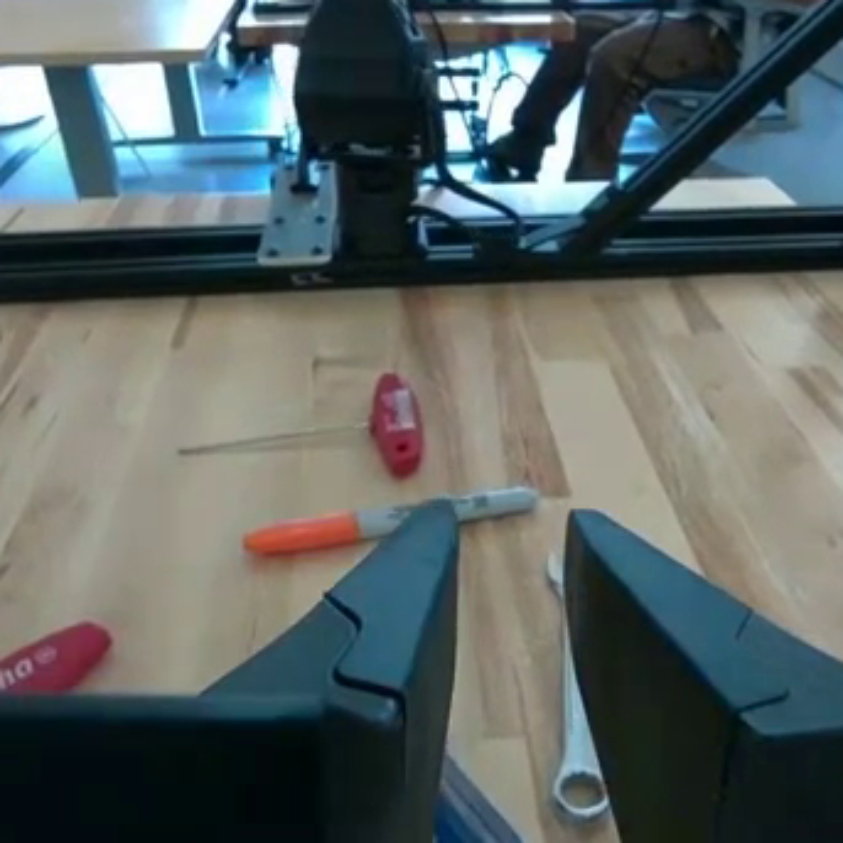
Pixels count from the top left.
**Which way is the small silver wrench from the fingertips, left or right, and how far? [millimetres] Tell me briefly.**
38 millimeters to the right.

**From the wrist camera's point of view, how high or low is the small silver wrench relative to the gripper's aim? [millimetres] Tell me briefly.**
About 163 millimeters down.

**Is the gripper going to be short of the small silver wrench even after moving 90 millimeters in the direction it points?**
yes

